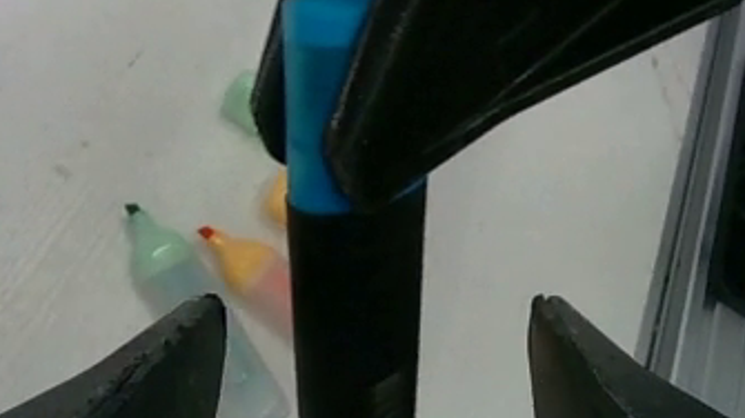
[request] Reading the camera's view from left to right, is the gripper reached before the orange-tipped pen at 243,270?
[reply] no
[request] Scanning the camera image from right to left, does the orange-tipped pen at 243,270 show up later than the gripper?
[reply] yes
